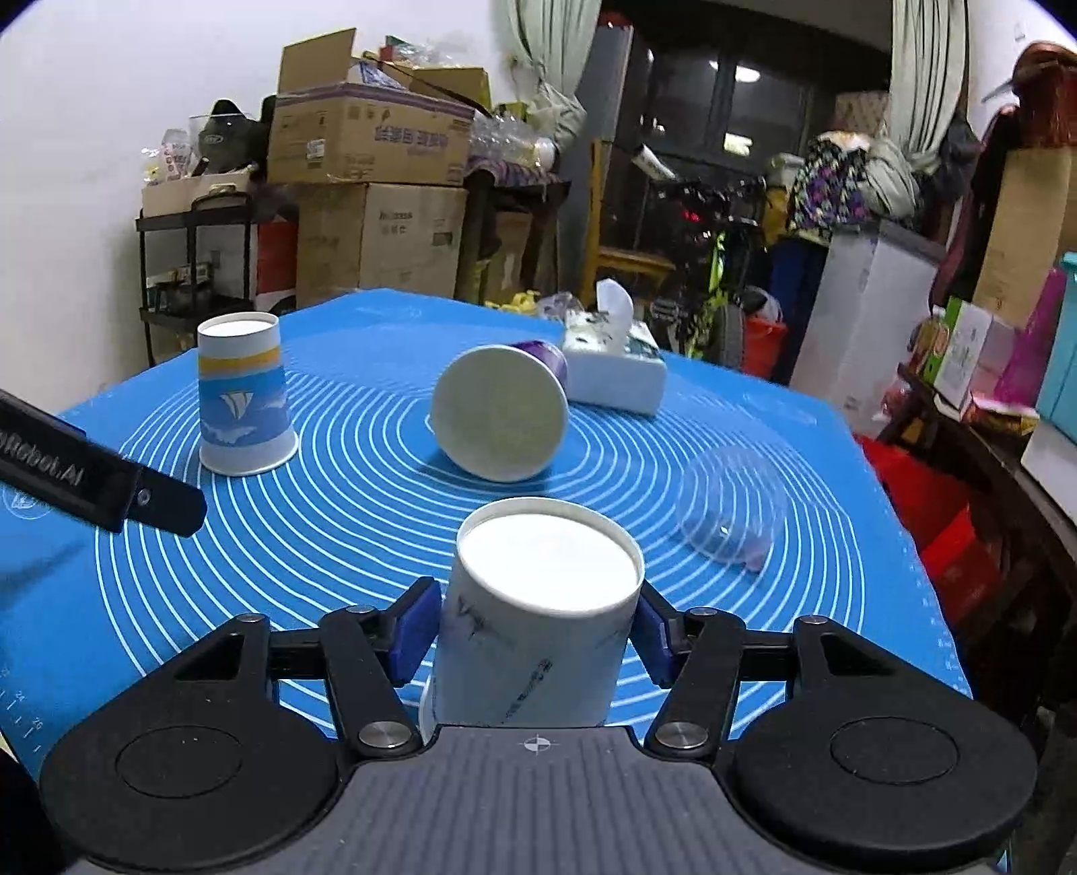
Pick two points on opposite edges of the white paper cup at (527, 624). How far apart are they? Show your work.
Actual size ≈ 4.6 cm
Edges: (442, 609), (627, 642)
Size in pixels = √((627 - 442)² + (642 - 609)²) = 188 px
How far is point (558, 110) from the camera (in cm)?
157.6
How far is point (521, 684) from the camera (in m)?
0.110
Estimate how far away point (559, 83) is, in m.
1.573
